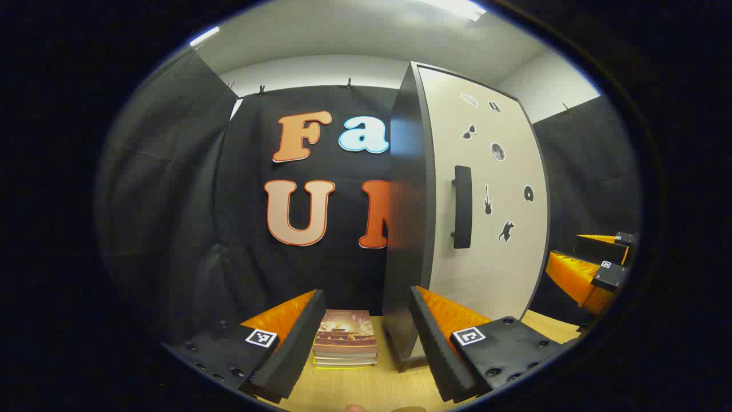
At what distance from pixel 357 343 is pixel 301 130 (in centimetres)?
94.6

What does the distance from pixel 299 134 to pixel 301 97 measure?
292mm

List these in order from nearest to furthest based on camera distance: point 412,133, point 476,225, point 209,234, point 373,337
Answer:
point 476,225
point 412,133
point 373,337
point 209,234

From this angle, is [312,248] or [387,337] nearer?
[387,337]

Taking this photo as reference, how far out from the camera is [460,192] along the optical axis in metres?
0.244

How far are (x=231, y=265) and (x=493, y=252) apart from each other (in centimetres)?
96.0

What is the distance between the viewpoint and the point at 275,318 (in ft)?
0.292

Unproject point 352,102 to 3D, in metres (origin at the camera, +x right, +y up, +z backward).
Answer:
(-0.059, 0.615, -0.782)

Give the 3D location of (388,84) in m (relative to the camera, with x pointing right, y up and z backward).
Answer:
(0.135, 0.800, -0.804)

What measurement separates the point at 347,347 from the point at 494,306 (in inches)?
14.87

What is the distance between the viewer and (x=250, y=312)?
2.153 feet

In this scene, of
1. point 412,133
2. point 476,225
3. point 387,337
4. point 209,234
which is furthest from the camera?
point 209,234

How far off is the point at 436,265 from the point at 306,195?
1.954ft

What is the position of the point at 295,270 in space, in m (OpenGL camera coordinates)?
(-0.292, -0.299, -0.704)

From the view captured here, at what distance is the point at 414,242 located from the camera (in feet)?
1.089

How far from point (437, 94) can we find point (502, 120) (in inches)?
7.17

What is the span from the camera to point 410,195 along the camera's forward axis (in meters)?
0.374

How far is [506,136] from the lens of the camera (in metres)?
0.292

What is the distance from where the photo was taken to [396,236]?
485 millimetres

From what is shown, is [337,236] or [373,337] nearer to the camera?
[373,337]

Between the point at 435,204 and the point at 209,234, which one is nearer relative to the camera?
the point at 435,204

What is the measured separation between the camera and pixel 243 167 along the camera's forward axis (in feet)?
2.303

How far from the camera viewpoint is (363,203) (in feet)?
2.372
